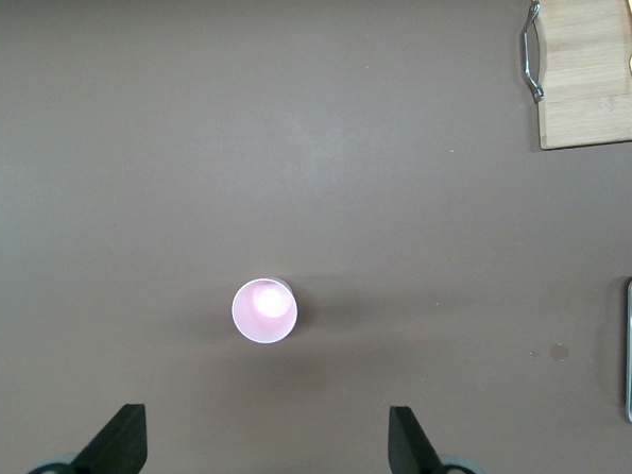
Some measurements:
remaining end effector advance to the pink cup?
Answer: About 39.2 cm.
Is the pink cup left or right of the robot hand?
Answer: Left.
